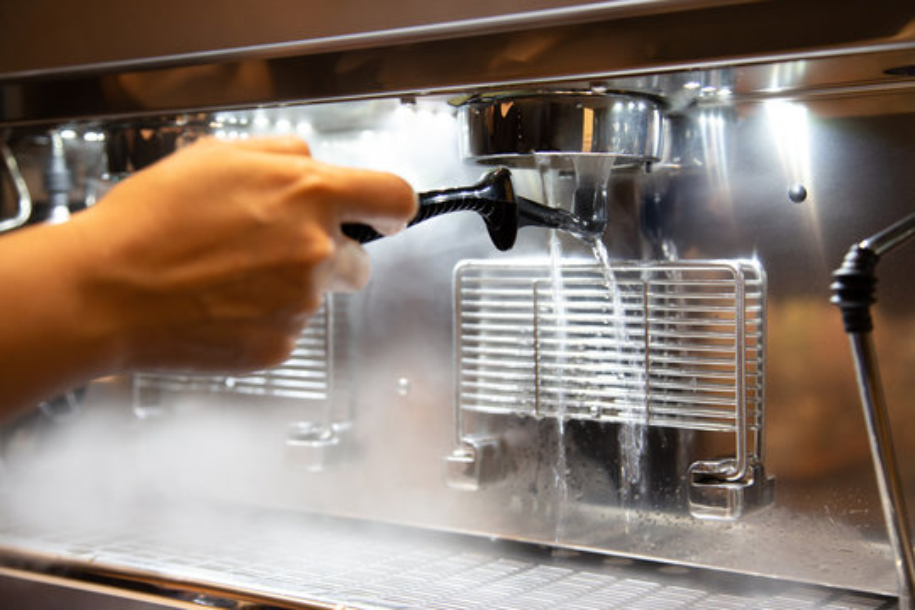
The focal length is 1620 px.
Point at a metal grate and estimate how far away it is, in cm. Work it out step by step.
Position in the image: (617, 346)
Edge pixels: (458, 329), (763, 360)
Size in pixels = √((763 − 458)² + (360 − 329)²) = 307 px
Physical size ≈ 12.5 cm
Depth = focal length × physical size ÷ size in pixels = 1620 × 12.5 ÷ 307 = 66.0 cm
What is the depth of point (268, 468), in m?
0.786
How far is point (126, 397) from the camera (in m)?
0.823
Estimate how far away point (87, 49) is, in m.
0.675
